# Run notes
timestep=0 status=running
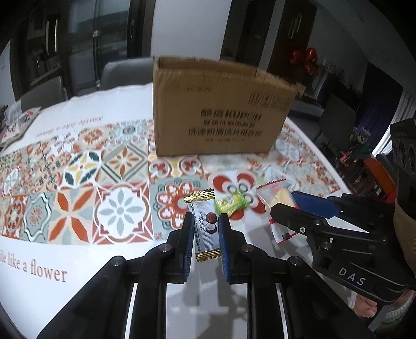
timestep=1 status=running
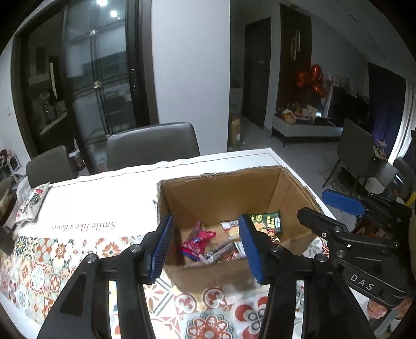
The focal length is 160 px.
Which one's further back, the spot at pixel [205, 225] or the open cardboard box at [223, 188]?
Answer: spot at pixel [205, 225]
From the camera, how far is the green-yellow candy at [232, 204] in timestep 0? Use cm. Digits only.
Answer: 22.1
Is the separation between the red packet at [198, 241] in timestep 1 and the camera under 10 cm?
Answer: No
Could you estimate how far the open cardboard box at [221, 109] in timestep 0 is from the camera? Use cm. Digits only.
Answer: 22.3
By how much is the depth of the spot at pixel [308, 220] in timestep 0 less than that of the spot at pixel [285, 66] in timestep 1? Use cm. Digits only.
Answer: 163.0
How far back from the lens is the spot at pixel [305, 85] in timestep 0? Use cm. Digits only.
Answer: 210.8
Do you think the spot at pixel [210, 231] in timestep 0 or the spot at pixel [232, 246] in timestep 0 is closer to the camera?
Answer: spot at pixel [232, 246] in timestep 0
